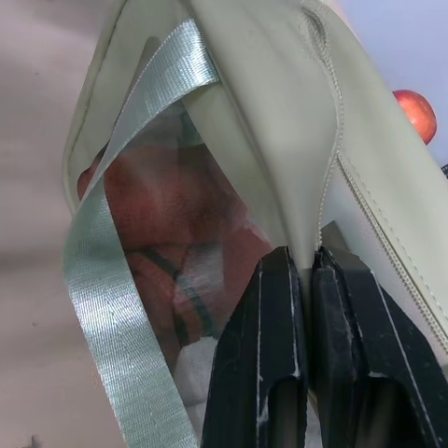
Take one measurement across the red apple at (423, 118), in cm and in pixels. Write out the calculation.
Actual span ≈ 6.7 cm
Edge pixels: (405, 89), (434, 134)
Span in pixels = √((434 - 405)² + (134 - 89)²) = 54 px
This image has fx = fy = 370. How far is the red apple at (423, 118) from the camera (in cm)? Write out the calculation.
Distance from the camera = focal length × actual span / span in pixels = 370 × 6.7 / 54 = 45.9 cm
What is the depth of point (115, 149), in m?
0.118
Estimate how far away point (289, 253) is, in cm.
8.8
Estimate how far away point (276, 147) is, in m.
0.093
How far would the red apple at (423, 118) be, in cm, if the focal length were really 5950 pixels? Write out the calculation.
Distance from the camera = focal length × actual span / span in pixels = 5950 × 6.7 / 54 = 738.2 cm
